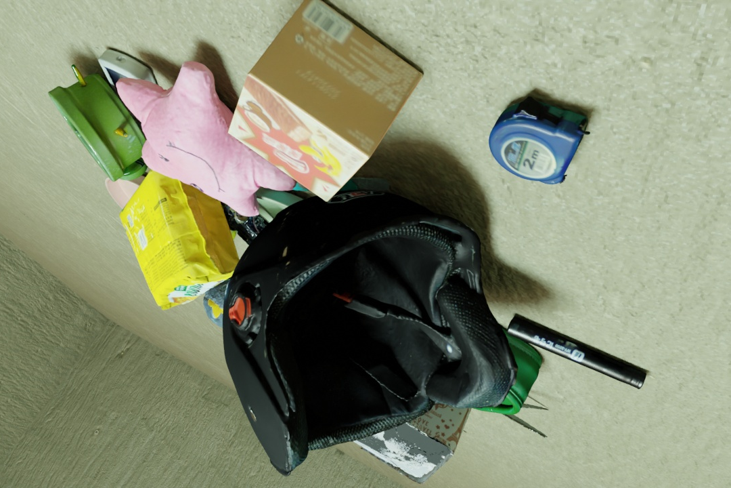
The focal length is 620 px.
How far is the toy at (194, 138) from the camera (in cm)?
61.5
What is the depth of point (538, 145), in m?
0.376
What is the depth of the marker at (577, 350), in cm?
61.8
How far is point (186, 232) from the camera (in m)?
0.741
